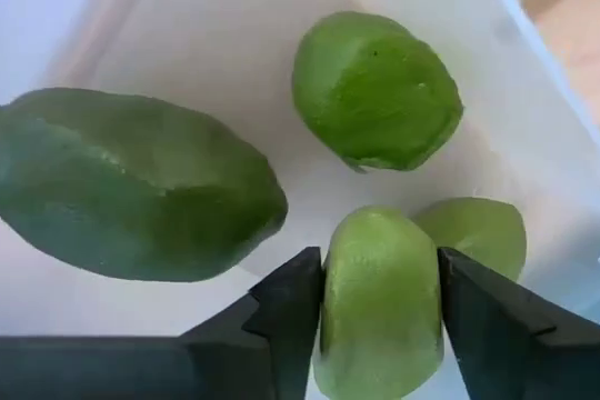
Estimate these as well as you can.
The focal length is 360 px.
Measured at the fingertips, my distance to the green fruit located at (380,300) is 2.4 centimetres.
